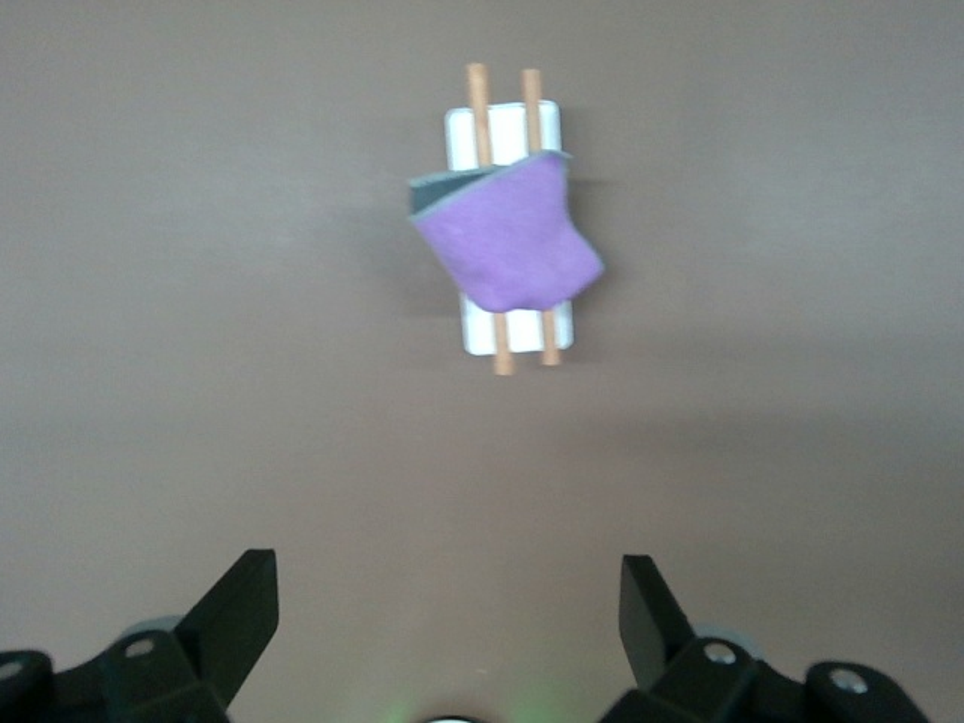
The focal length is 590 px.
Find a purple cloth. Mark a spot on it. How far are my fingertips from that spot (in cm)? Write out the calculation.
Where the fingertips would meet: pixel (450, 588), depth ≈ 16.4 cm
Purple cloth: pixel (506, 241), depth ≈ 45.6 cm
Ahead = object depth − fingertip depth = 45.6 − 16.4 = 29.2 cm
Right of the fingertips ≈ 2.6 cm
Down from the fingertips ≈ -16.1 cm
Total distance = √(ahead² + right² + down²) = √(29.2² + 2.6² + (-16.1)²) = 33.4 cm
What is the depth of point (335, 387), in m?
0.62
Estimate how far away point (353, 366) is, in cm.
61.8
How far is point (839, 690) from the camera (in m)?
0.09
